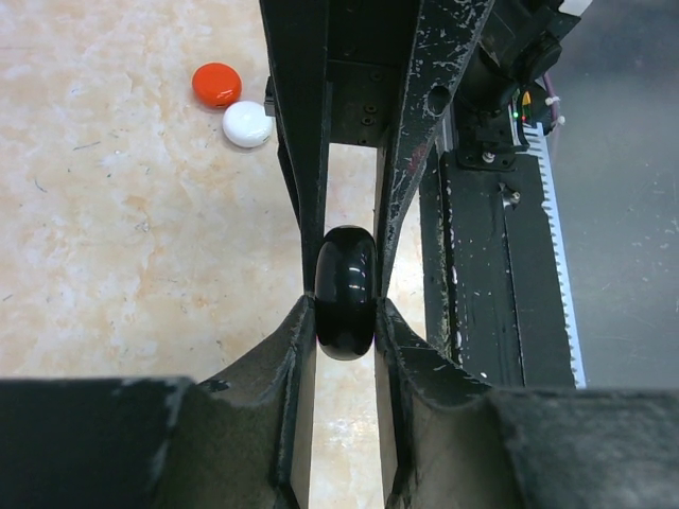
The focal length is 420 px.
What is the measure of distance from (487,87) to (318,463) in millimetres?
404

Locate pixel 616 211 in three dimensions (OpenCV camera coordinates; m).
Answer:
(0.313, -0.050, 0.472)

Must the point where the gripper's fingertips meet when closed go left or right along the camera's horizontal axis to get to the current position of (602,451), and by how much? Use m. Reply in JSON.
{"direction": "right", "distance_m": 0.018}

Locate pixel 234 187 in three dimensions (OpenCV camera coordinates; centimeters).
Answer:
(-10.7, -6.6, 40.4)

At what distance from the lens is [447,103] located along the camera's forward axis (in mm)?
136

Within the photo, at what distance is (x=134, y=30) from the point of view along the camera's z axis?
444mm

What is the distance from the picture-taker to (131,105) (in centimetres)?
41.3

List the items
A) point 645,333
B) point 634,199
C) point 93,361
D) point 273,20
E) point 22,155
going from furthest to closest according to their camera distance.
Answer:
point 634,199, point 645,333, point 22,155, point 93,361, point 273,20

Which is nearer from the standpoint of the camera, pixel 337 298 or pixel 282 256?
pixel 337 298

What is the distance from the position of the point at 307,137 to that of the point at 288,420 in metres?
0.10

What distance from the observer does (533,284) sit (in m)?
0.42

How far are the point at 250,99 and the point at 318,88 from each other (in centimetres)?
33.9

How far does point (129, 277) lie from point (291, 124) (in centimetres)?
28.4

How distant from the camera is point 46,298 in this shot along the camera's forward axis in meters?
0.34

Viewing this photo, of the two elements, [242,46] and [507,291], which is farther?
[242,46]

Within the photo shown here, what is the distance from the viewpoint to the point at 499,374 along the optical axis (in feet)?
1.27

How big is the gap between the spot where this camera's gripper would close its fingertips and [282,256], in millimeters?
248

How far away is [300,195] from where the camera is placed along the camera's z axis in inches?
5.86

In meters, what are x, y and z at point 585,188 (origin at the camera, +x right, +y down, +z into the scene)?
(0.278, -0.078, 0.477)

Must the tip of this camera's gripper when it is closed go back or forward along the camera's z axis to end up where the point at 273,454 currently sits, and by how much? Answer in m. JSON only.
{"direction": "back", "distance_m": 0.089}

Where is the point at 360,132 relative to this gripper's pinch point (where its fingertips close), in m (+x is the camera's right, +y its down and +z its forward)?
(0.006, -0.074, 0.036)

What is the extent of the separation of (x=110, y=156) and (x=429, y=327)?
0.34 metres

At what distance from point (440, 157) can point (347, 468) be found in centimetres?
32.6

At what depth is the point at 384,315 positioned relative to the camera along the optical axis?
0.12 metres

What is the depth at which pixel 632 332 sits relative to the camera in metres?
0.42

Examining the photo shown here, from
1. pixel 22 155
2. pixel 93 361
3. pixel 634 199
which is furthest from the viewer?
pixel 634 199

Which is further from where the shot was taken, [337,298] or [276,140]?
[276,140]
